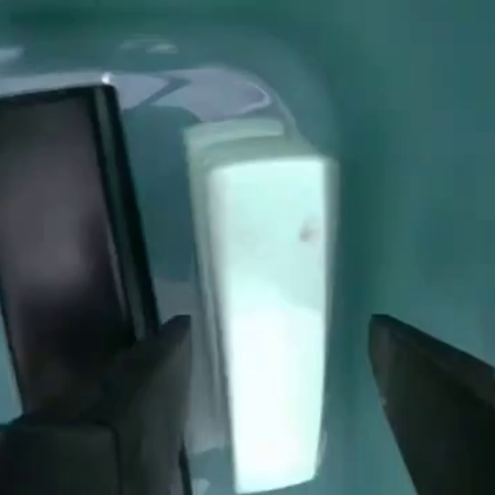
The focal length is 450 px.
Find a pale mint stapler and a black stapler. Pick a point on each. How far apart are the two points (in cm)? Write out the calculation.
Pale mint stapler: at (261, 275), depth ≈ 11.6 cm
Black stapler: at (52, 226), depth ≈ 10.9 cm
Gap across the image ≈ 5.3 cm
Depth gap = 11.6 − 10.9 = 0.7 cm
Distance = √(gap across the image² + depth gap²) = √(5.3² + 0.7²) = 5.3 cm
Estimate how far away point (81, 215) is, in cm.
11.0
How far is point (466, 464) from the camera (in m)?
0.069
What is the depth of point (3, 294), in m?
0.110
